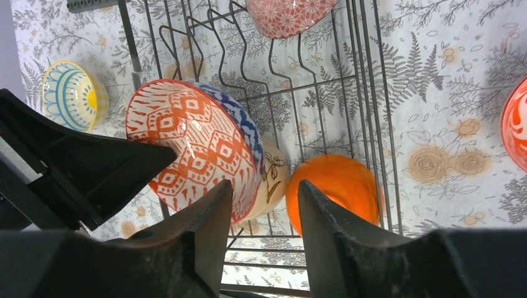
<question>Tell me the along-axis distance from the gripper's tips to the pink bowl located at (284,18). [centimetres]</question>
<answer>17.1 centimetres ahead.</answer>
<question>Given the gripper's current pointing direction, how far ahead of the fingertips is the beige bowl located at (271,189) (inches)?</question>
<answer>About 3.5 inches along the axis.</answer>
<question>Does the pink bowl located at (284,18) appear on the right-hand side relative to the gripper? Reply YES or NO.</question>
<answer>YES</answer>
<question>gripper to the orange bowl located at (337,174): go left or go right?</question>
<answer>That's right.</answer>
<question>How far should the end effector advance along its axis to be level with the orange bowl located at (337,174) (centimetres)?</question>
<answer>That'd be 8.6 centimetres.</answer>
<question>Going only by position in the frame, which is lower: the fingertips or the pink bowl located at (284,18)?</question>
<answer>In the frame, the fingertips appear lower than the pink bowl located at (284,18).</answer>
